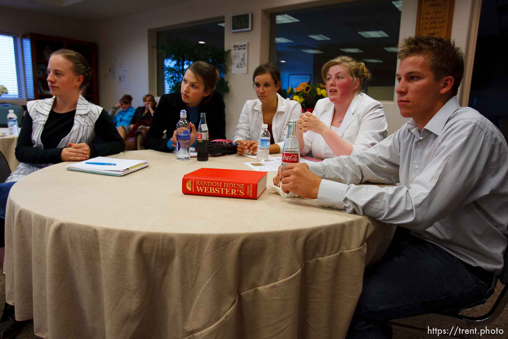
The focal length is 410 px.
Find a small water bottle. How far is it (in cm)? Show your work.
Location: (183, 137)
Opposite edges: (183, 109), (183, 160)
Apparent size = 160 − 109 = 51 px
True size ≈ 23.2 cm
Depth = focal length × true size / apparent size = 410 × 23.2 / 51 = 186.5 cm
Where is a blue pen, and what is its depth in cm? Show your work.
Location: (102, 163)
Opposite edges: (85, 162), (116, 164)
Apparent size = √((116 − 85)² + (164 − 162)²) = 31 px
True size ≈ 12.0 cm
Depth = focal length × true size / apparent size = 410 × 12.0 / 31 = 158.7 cm
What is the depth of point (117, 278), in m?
1.009
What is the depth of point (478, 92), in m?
3.409
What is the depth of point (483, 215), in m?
1.204
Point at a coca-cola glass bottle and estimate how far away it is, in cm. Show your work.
Location: (290, 146)
Opposite edges: (283, 171), (293, 120)
Apparent size = √((293 − 283)² + (171 − 120)²) = 52 px
True size ≈ 19.2 cm
Depth = focal length × true size / apparent size = 410 × 19.2 / 52 = 151.4 cm
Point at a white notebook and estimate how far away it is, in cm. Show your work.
Location: (108, 165)
Opposite edges: (65, 167), (149, 163)
Apparent size = √((149 − 65)² + (167 − 163)²) = 84 px
True size ≈ 31.6 cm
Depth = focal length × true size / apparent size = 410 × 31.6 / 84 = 154.2 cm
